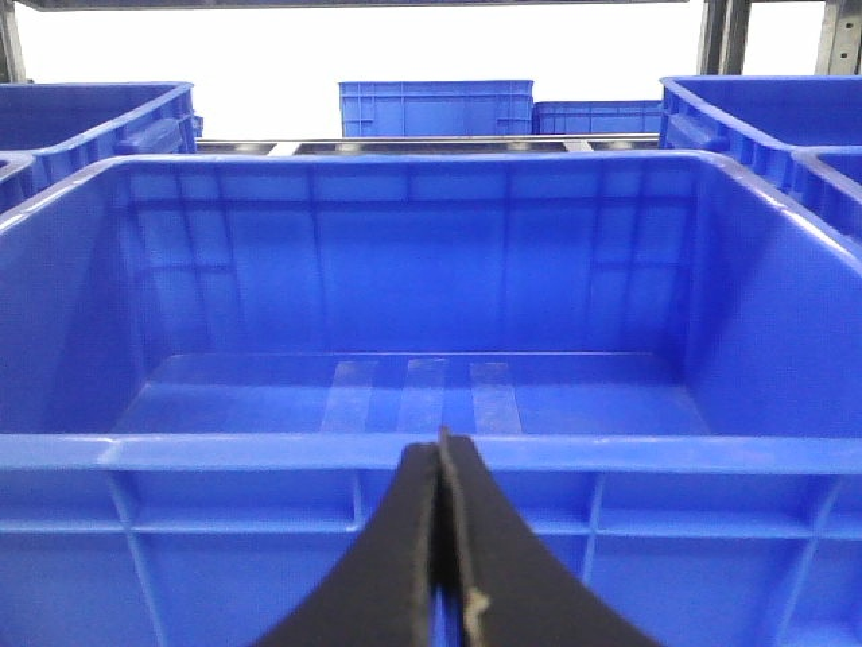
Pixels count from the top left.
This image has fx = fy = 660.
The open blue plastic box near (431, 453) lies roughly 14 mm from the fingertips.
